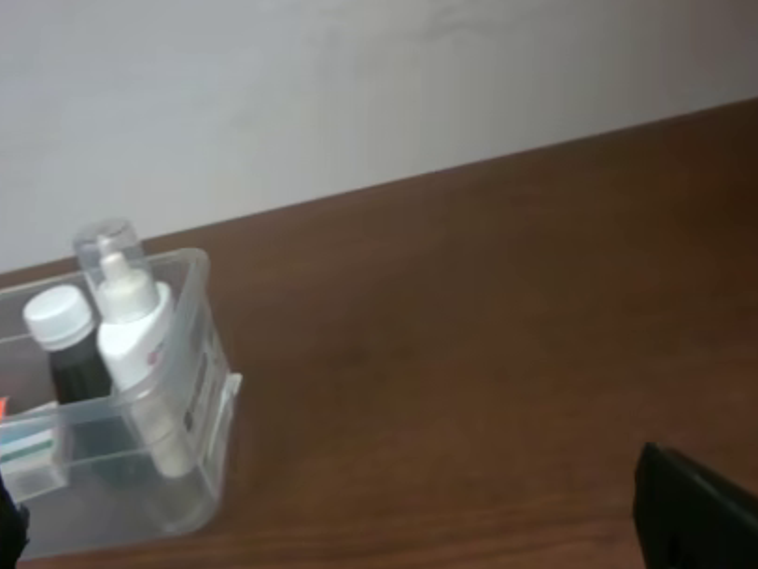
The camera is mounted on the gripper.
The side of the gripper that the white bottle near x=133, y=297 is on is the left.
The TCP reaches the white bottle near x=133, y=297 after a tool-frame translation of 8.1 cm to the left, 6.6 cm down and 19.3 cm forward.
